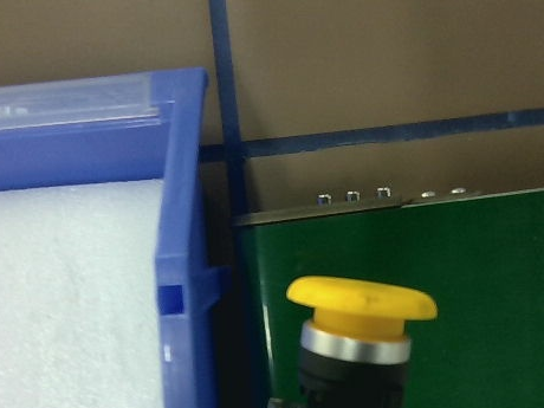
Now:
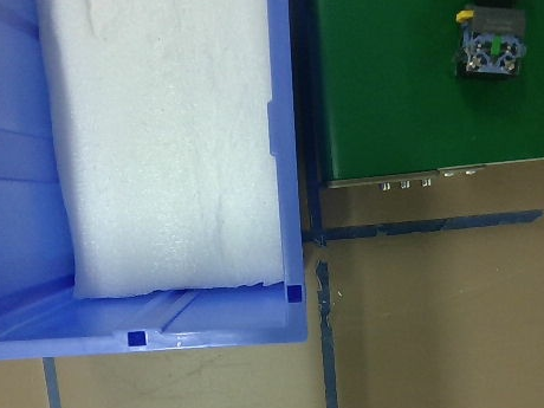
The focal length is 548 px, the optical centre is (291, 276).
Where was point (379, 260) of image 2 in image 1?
out of view
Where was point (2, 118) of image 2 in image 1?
out of view
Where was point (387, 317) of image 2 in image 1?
out of view
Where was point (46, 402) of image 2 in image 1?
out of view
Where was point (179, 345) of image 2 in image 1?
out of view
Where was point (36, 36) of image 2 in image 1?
out of view
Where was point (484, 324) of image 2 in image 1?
out of view
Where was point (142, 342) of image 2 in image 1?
out of view
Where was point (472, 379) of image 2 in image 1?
out of view
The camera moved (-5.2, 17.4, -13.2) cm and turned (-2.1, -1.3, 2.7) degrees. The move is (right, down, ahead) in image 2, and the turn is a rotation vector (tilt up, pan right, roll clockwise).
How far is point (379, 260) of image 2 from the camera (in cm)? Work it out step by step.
In image 1: out of view, so can't triangulate
Depth by eye ≈ 45.8 cm
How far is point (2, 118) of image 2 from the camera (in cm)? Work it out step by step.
In image 1: out of view, so can't triangulate
Depth by eye ≈ 35.9 cm
